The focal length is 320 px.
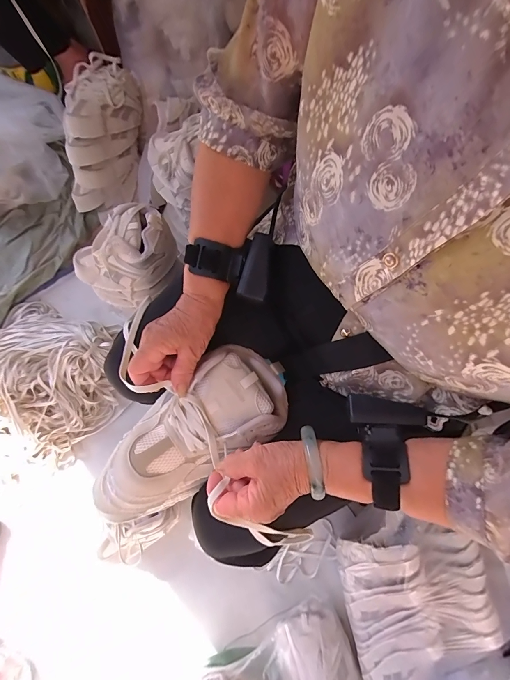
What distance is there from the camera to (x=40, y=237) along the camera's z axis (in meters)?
0.88

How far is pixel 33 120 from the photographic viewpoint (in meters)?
0.84

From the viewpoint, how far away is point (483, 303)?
0.594 feet

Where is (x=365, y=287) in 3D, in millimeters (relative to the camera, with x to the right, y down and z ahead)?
(77, -36, 224)

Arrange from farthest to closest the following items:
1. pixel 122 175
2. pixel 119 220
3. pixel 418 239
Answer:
pixel 122 175 → pixel 119 220 → pixel 418 239

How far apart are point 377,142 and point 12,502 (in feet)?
3.45

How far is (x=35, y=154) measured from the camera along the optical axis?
88.3 cm

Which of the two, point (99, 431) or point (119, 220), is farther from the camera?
point (99, 431)

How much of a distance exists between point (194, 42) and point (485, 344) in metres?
0.88

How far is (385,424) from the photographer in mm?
299

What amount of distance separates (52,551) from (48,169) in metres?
1.01

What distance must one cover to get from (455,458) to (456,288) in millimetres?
143

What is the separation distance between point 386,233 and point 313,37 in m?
0.13

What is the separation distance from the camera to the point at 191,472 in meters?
0.38

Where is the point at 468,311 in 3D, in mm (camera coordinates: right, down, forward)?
(125, -17, 188)

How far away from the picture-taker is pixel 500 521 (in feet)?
0.71

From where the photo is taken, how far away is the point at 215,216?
315 mm

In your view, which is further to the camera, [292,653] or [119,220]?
[292,653]

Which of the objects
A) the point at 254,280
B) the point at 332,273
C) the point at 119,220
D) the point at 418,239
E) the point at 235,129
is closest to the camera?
the point at 418,239

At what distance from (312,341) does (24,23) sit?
1.09 m

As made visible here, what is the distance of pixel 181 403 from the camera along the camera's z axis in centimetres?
36.3

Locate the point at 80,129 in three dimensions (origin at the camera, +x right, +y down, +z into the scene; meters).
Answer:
(-0.360, -0.435, 0.663)

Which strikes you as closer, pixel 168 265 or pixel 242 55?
pixel 242 55
